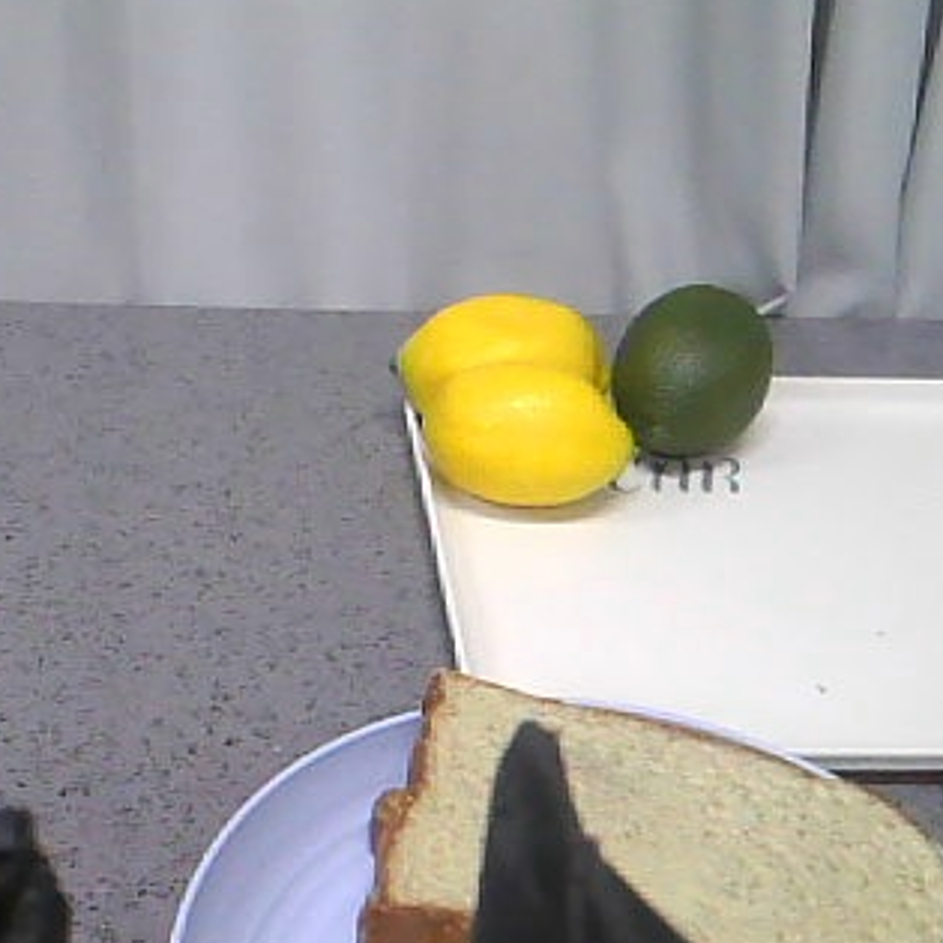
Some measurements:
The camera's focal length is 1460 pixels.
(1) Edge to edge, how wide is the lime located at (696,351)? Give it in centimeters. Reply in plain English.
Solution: That'd be about 6.4 cm.
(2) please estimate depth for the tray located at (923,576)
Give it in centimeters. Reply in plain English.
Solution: It's 57.4 cm away.
